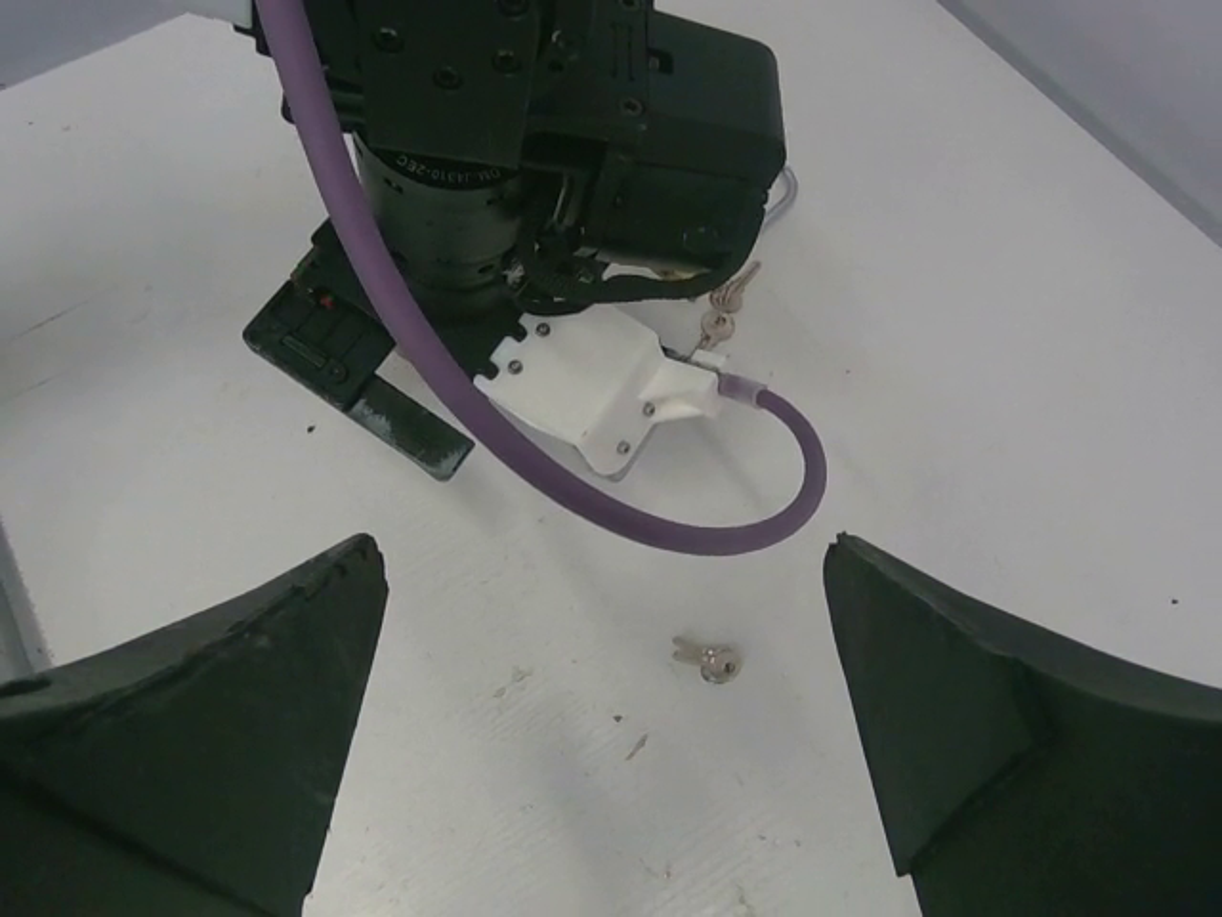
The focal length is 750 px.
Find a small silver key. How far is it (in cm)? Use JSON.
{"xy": [718, 663], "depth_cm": 37.3}
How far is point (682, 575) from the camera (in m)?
0.392
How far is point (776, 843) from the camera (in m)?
0.346
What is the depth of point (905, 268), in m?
0.458
